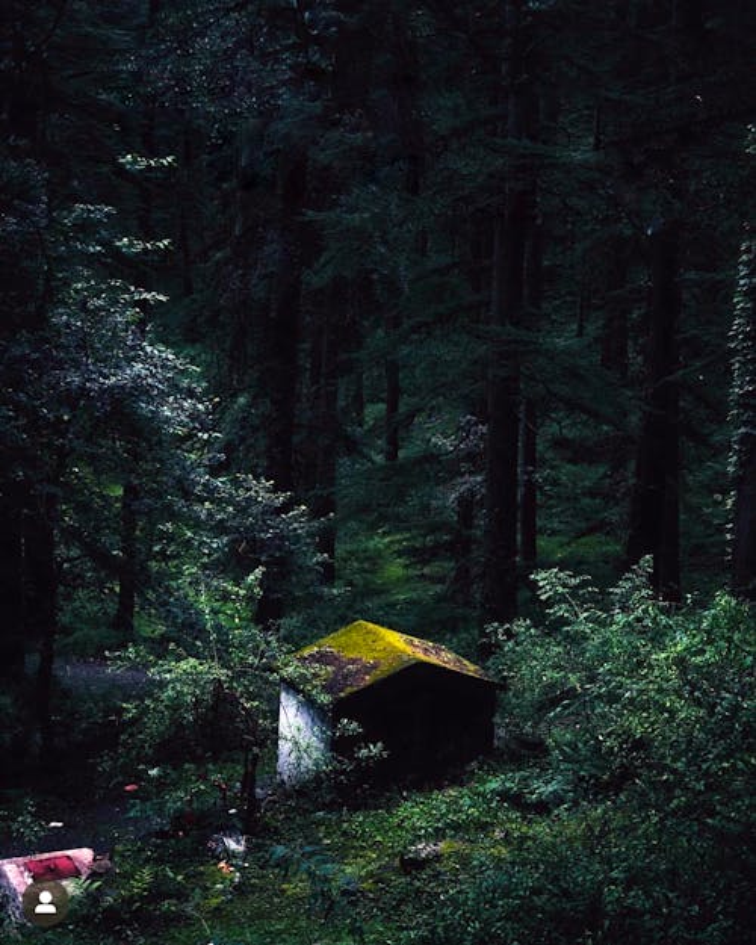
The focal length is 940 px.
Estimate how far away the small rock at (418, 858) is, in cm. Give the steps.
Opposite edges: (399, 864), (442, 849)
Actual span ≈ 40.4 cm
Span in pixels = √((442 - 399)² + (864 - 849)²) = 46 px
Depth = focal length × actual span / span in pixels = 940 × 40.4 / 46 = 825.6 cm
